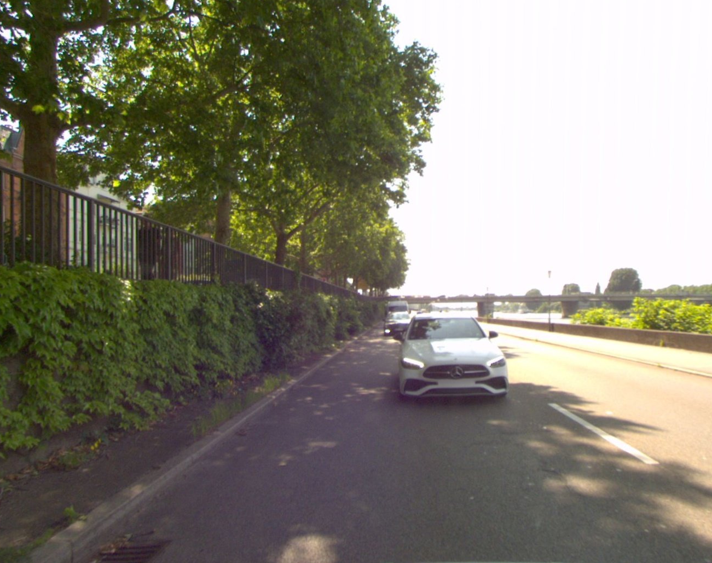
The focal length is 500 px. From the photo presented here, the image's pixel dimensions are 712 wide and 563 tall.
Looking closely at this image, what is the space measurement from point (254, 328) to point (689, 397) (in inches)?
342

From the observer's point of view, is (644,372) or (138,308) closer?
(138,308)

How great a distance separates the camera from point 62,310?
16.8 ft

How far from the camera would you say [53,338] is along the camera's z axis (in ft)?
16.8

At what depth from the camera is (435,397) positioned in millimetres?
8101

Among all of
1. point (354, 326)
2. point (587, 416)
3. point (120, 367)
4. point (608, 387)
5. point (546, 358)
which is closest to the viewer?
point (120, 367)

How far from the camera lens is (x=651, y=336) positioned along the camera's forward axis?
18.4 metres

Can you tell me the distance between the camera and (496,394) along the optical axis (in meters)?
8.25

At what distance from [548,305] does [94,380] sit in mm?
29332

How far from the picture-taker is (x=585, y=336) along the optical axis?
82.2 feet

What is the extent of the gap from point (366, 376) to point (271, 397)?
3.91 metres

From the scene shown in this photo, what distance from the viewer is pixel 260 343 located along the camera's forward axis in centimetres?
1164

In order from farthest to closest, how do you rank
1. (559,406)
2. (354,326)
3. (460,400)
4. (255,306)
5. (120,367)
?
(354,326)
(255,306)
(460,400)
(559,406)
(120,367)

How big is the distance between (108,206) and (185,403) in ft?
230

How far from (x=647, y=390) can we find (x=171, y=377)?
8.70 meters

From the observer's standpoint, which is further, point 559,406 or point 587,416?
point 559,406

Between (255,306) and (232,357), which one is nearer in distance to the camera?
(232,357)

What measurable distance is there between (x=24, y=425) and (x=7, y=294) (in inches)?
46.1

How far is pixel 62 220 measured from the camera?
18.7 feet

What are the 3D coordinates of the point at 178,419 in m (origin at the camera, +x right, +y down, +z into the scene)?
(-2.58, 2.04, 7.38)

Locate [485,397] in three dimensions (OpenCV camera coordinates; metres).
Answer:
(2.34, 2.09, 8.65)

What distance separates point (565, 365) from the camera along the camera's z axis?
44.4 feet

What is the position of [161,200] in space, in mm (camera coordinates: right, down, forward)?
(-10804, -4453, 29279)
